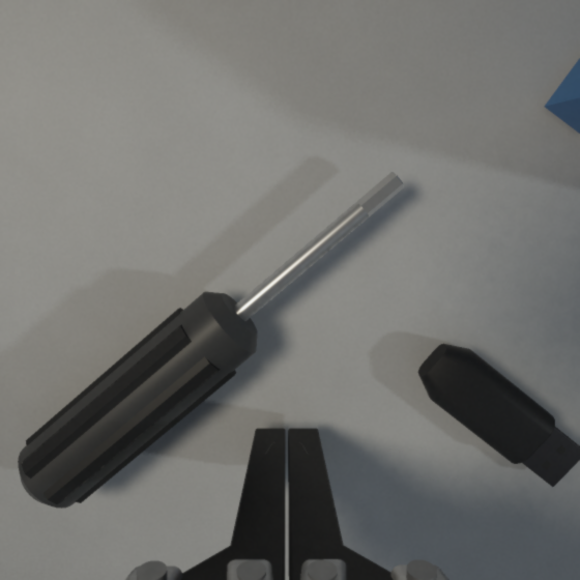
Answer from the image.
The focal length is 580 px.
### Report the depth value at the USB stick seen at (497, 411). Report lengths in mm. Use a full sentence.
Looking through the camera, the USB stick seen at (497, 411) is about 136 mm away.

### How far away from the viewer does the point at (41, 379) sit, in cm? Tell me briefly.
The point at (41, 379) sits 14.4 cm from the camera.

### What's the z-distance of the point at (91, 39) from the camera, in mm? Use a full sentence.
Seen from the camera, the point at (91, 39) lies at a depth of 128 mm.

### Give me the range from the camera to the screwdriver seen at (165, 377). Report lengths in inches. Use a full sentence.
The screwdriver seen at (165, 377) appears at a camera distance of 4.9 in.

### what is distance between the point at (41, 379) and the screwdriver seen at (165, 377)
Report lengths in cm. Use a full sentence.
Measured in 3D, the distance from the point at (41, 379) to the screwdriver seen at (165, 377) is 4.0 cm.

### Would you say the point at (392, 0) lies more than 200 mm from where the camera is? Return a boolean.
false

